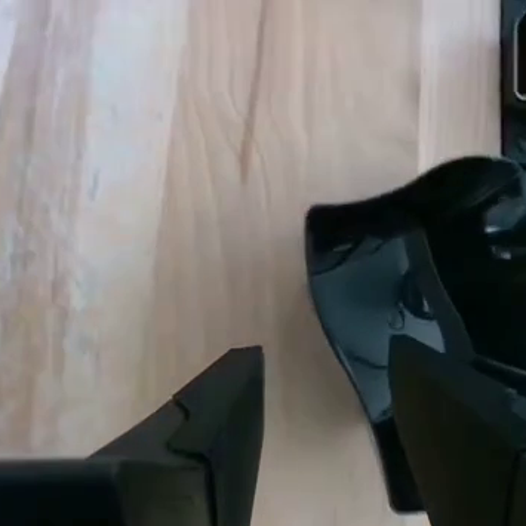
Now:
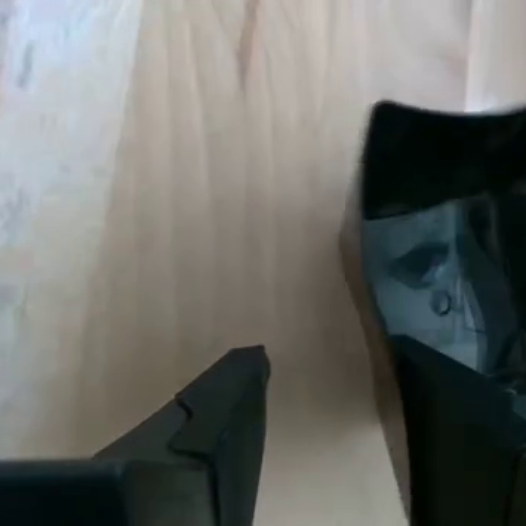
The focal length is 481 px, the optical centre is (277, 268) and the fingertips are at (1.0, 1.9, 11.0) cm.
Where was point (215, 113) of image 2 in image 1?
[224, 201]
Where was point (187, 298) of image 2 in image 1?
[211, 336]
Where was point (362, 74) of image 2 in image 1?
[334, 159]
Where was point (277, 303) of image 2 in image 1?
[278, 334]
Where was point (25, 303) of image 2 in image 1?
[99, 346]
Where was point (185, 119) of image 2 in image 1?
[204, 208]
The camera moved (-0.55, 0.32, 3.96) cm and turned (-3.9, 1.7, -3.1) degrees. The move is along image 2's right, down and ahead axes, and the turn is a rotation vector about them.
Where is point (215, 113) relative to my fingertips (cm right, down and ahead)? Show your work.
Match in image 1: (224, 201)
Lens distortion: small
Without the rotation = (224, 201) rotated by (3.9, -1.7, 3.1) degrees = (213, 164)
Disparity in y = 164 - 113 = 51 px
Pixels from centre = 164 - 268 = -104 px
Depth = (focal length * move down - pixels from centre * move ahead) / disparity = (481 * 0.32 - (-104) * 3.96) / 51 = (153.92 - (-411.84)) / 51 = 565.76 / 51 = 11.1 cm
Right of the camera = (x - centre x) * depth / focal length = (215 - 277) * 11.1 / 481 = -1.4 cm
Down from the camera = (y - centre y) * depth / focal length = (113 - 268) * 11.1 / 481 = -3.6 cm
From the fingertips = (right, down, depth) - fingertips = (-1.4, -3.6, 11.1) - (1.0, 1.9, 11.0) = (-2.4, -5.5, 0.1) cm
Would the fingertips close on that exact spot? no
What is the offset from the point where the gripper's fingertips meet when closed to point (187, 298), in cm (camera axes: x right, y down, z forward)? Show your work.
Match in image 1: (211, 336)
Lens distortion: small
Without the rotation = (211, 336) rotated by (3.9, -1.7, 3.1) degrees = (194, 299)
Disparity in x = 194 - 187 = 7 px, too small to triangulate
Depth: about 10.4 cm
Right of the camera = (x - centre x) * depth / focal length = (187 - 277) * 10.4 / 481 = -1.9 cm
Down from the camera = (y - centre y) * depth / focal length = (298 - 268) * 10.4 / 481 = 0.6 cm
From the fingertips = (right, down, depth) - fingertips = (-1.9, 0.6, 10.4) - (1.0, 1.9, 11.0) = (-2.9, -1.3, -0.6) cm
Would the fingertips close on that exact spot? maybe
